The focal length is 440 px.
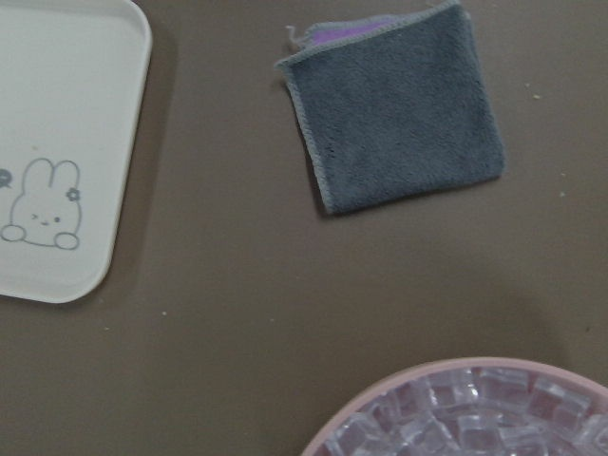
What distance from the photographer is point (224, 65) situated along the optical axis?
315mm

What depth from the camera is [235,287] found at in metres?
0.30

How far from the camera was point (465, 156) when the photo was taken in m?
0.29

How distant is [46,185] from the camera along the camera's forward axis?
0.32 metres

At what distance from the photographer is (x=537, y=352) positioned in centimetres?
28.1

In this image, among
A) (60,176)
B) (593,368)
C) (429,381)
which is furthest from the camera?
(60,176)

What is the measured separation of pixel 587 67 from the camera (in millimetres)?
296

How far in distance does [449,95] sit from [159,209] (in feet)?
0.70

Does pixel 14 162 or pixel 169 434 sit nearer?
pixel 169 434

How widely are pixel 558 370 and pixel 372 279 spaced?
4.74 inches

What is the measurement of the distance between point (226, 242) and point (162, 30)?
16.3cm

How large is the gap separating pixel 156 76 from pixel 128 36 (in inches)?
1.46

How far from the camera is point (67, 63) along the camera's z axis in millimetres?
322

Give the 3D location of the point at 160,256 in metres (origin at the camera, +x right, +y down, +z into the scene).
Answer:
(-0.101, 0.020, 0.306)

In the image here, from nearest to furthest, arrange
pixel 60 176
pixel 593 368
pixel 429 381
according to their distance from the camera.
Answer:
pixel 429 381
pixel 593 368
pixel 60 176

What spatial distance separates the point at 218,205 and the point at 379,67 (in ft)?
0.48

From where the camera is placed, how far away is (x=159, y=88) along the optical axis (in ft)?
1.04

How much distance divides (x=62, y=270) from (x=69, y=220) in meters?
0.04

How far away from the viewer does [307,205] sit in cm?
30.2

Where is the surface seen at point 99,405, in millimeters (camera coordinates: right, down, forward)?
(-140, 122, 299)

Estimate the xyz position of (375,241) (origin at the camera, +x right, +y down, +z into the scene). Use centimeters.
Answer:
(4.8, 1.0, 29.6)

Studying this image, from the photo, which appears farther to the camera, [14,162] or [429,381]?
[14,162]

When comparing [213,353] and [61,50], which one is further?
[61,50]
